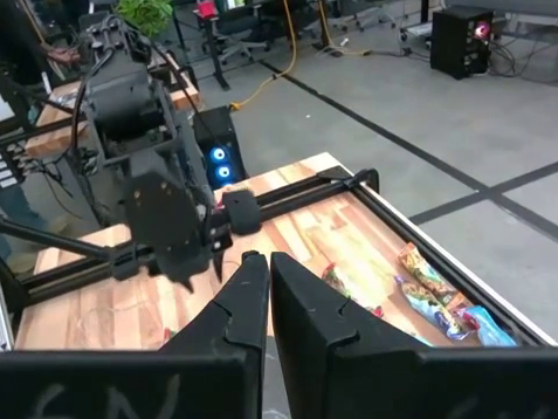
Question: The surface at 133,219 and the surface at 466,327: distance?
Answer: 1.5 ft

Question: Could you estimate how much farther the surface at 467,134 is from the camera than the surface at 466,327?
Answer: 7.0 ft

Question: Give the 3D distance separating the surface at 536,248 and the surface at 467,134.
Answer: 3.7 ft

Question: Could you work out the distance between the surface at 52,315 and the surface at 535,49?
Answer: 12.6 ft

Question: Give me the range from the camera to the surface at 52,315.
Answer: 2.3 ft

